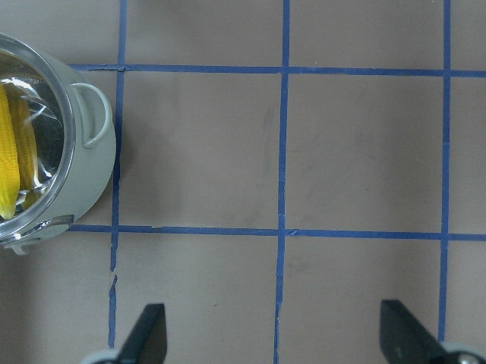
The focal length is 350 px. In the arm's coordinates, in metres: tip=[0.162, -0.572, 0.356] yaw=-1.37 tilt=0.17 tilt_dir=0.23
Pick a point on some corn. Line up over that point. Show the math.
Corn: pixel (9, 163)
Spot straight below the gripper: (257, 239)
Offset right in the image ~ -0.312 m
Offset up in the image ~ 0.110 m
Image right, in the arm's axes = (cos(yaw), sin(yaw)) = (cos(-1.37), sin(-1.37)) = (0.199, -0.980)
Image up, in the arm's axes = (-sin(yaw), cos(yaw)) = (0.980, 0.199)
Move = offset right * image right + offset up * image up = -0.312 * (0.199, -0.980) + 0.110 * (0.980, 0.199) = (0.046, 0.328) m
Target = tip + move = (0.162, -0.572) + (0.046, 0.328) = (0.208, -0.244) m
Length of the move = sqrt(0.046**2 + 0.328**2) = 0.331 m
Lined up before moving (within 0.02 m)? 0.331 >= 0.02, so no
